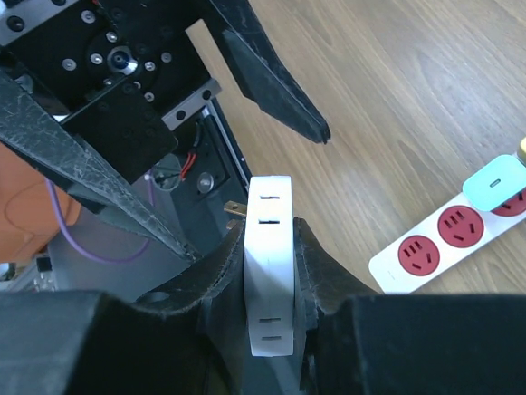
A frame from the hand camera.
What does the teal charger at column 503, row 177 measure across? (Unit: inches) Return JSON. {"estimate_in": 1.1}
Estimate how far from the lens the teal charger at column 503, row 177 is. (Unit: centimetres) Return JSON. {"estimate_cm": 25.4}
